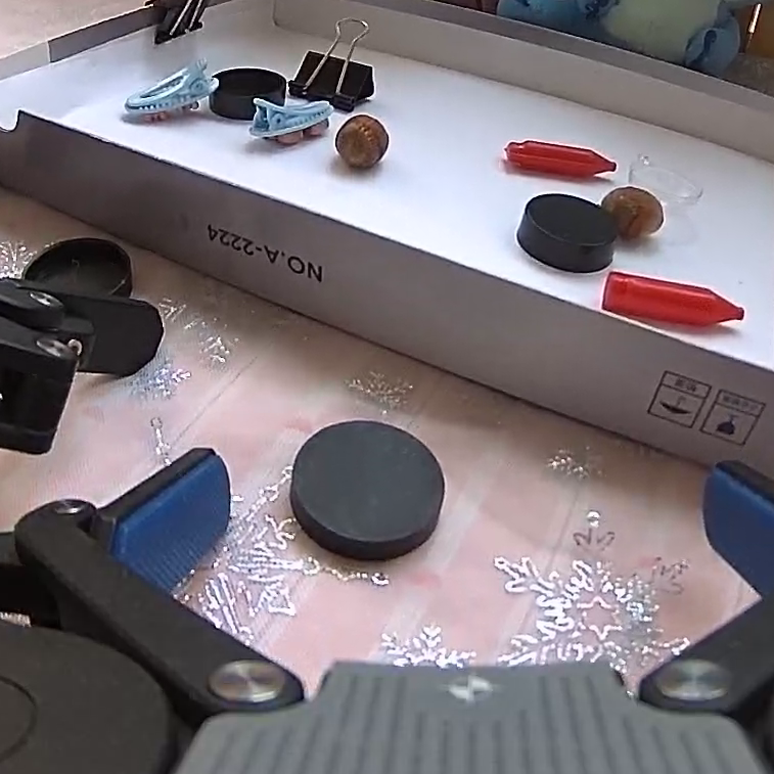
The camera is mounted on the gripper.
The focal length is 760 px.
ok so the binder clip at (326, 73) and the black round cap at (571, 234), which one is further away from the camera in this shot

binder clip

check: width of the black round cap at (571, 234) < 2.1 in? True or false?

true

